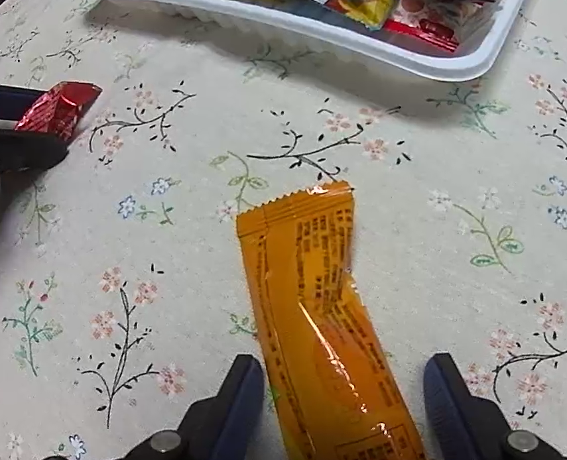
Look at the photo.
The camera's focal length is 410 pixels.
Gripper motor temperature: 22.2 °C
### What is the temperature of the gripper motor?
The gripper motor temperature is 22.2 °C.

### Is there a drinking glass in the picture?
No, there is no drinking glass in the picture.

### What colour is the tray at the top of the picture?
The tray is white.

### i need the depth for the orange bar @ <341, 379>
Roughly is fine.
That's 11 cm.

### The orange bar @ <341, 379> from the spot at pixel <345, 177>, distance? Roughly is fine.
My estimate is 8 cm.

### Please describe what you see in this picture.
An orange wrapped packet lies on a flower-patterned cloth between dark gripper fingers, with a red wrapped item held by another dark gripper at the left and a tray of colourful packets at the top.

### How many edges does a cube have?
Twelve edges

